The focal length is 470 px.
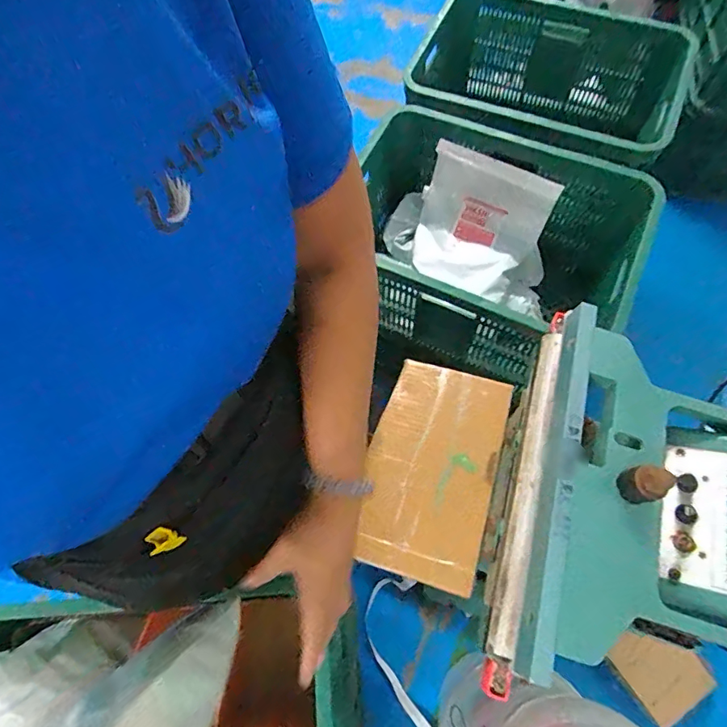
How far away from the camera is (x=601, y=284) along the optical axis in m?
0.94

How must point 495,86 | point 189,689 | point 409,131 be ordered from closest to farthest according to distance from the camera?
point 189,689, point 409,131, point 495,86

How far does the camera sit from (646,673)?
936 mm

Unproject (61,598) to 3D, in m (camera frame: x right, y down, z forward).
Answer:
(-0.380, 0.295, 0.598)

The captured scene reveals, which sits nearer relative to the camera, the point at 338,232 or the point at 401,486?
the point at 338,232

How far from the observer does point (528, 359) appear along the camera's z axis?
0.81 metres

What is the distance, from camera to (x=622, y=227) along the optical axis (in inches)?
32.99

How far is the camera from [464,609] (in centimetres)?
106.6

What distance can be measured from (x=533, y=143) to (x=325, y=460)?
2.612ft

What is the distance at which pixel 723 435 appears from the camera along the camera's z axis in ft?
1.57

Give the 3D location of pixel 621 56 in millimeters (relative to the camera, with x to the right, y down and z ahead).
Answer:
(571, -679, 1050)

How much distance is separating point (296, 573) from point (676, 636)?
0.36 meters

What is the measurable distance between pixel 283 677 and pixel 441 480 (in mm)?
543

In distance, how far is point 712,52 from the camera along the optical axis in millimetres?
1166

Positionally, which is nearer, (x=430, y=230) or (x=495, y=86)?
(x=430, y=230)

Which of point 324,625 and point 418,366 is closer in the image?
point 324,625

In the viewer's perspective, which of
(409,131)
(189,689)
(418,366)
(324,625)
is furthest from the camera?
(409,131)

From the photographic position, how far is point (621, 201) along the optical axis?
824 mm

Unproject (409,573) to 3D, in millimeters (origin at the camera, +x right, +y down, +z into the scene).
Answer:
(57, 257, 584)

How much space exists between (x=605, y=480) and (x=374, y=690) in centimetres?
109.5

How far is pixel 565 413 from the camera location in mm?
459

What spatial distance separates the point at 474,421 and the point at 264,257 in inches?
18.37

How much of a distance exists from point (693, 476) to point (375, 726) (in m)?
1.12
